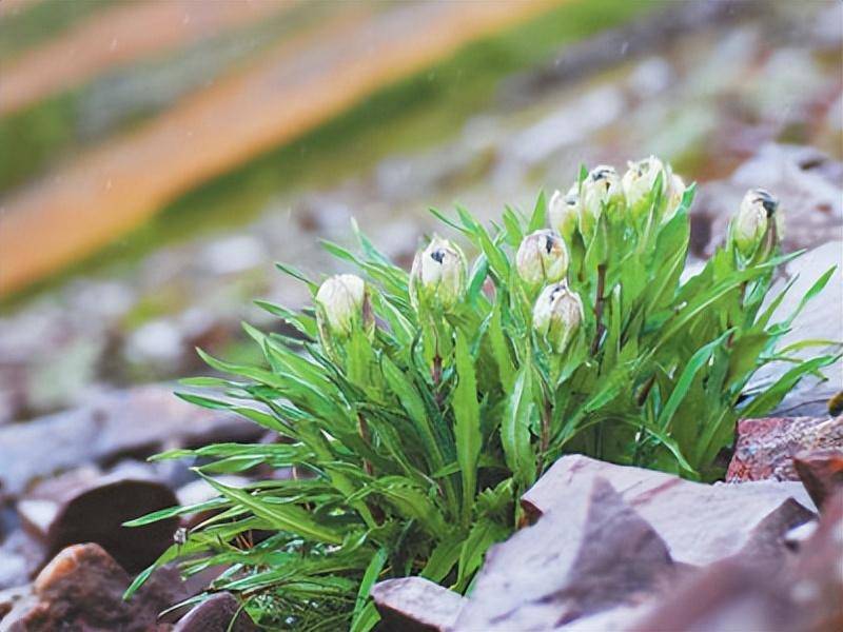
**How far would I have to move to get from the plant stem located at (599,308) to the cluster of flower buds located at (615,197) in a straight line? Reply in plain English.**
Estimated: 5.9 cm.

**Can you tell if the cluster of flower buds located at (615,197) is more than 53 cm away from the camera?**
yes

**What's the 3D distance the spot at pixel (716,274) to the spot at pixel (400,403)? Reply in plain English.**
Roughly 17.1 cm.

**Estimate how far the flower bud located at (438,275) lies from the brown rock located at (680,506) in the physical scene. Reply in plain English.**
Roughly 15.5 cm.

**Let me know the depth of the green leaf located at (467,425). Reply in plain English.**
Close to 86.5 cm.

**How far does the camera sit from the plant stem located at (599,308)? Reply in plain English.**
That's 90.1 cm.

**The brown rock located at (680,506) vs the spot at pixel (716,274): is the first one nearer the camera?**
yes

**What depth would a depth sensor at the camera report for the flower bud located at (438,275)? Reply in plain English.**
Estimated at 85.3 cm.

